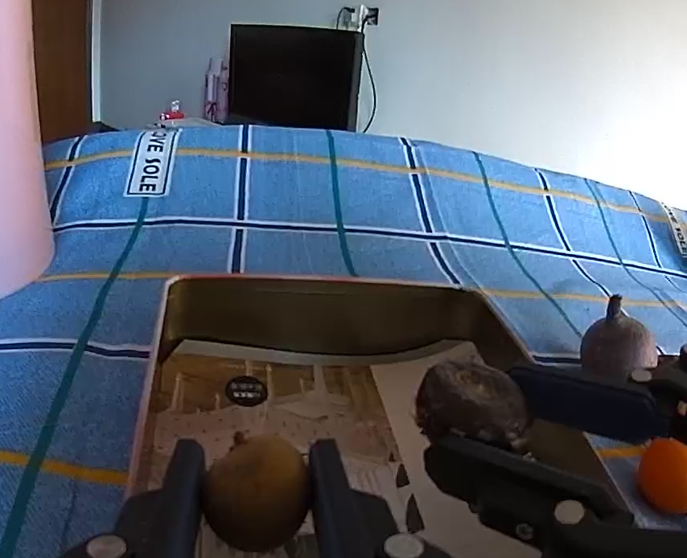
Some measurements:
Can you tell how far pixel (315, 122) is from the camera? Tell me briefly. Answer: From the lens, pixel (315, 122) is about 176 cm away.
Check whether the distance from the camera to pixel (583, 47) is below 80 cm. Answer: nope
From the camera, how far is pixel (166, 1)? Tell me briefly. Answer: Looking through the camera, pixel (166, 1) is about 266 cm away.
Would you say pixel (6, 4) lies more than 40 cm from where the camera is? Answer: nope
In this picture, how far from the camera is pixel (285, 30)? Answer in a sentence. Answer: The distance between the camera and pixel (285, 30) comes out to 173 cm.
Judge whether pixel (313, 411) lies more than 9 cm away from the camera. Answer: yep
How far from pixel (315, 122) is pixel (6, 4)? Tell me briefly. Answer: Pixel (6, 4) and pixel (315, 122) sit about 162 cm from each other.
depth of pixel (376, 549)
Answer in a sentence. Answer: In this image, the depth of pixel (376, 549) is roughly 8 cm.
